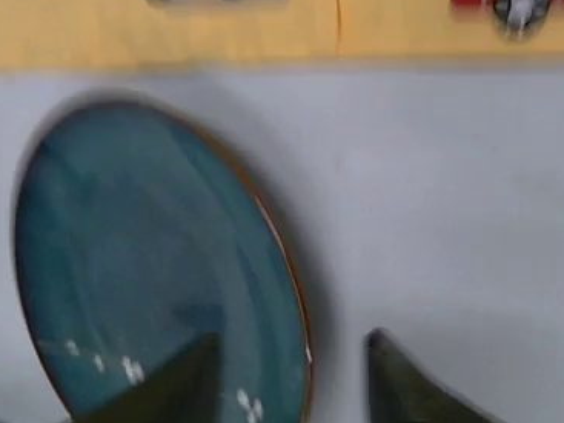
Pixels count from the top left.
Of the spot at pixel (520, 309) and the spot at pixel (116, 409), the more remote from the camera is the spot at pixel (520, 309).
In camera coordinates, the spot at pixel (3, 214) has a depth of 16.6 inches.
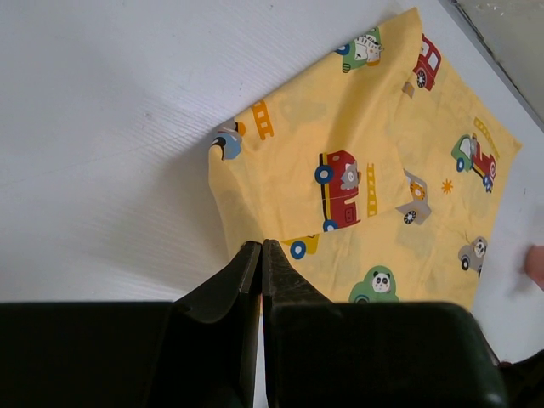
Of the spot at pixel (227, 77) and the spot at pixel (455, 220), the more remote from the camera is the spot at pixel (455, 220).
In camera coordinates, the spot at pixel (37, 194) has a depth of 8.3 inches.
